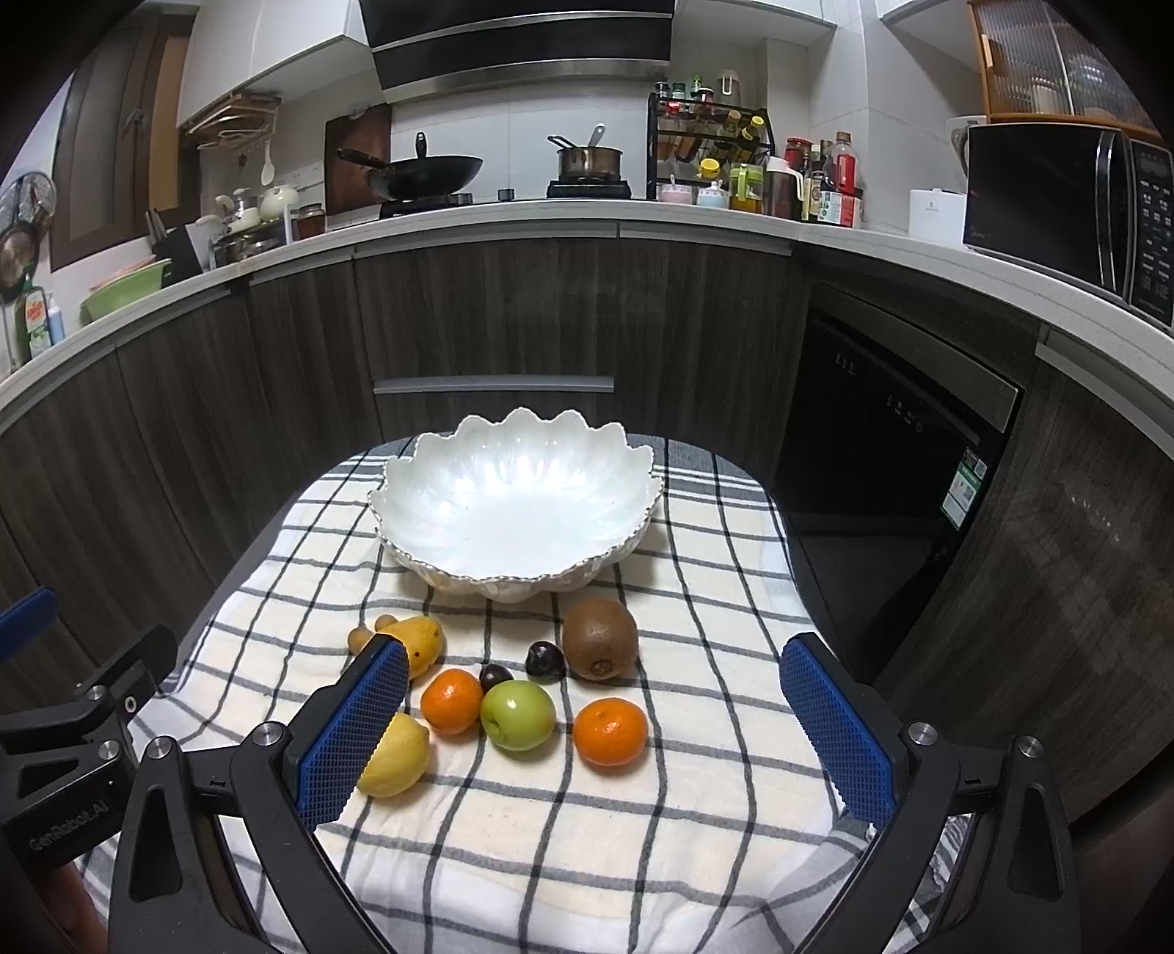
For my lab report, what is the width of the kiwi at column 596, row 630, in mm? Approximately 53 mm.
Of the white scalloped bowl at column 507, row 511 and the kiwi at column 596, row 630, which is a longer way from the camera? The white scalloped bowl.
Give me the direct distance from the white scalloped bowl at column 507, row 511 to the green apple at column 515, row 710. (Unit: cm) Approximately 25.8 cm.
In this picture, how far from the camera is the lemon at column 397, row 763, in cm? Approximately 21.7 cm.
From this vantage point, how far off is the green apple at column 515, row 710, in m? Approximately 0.256 m.
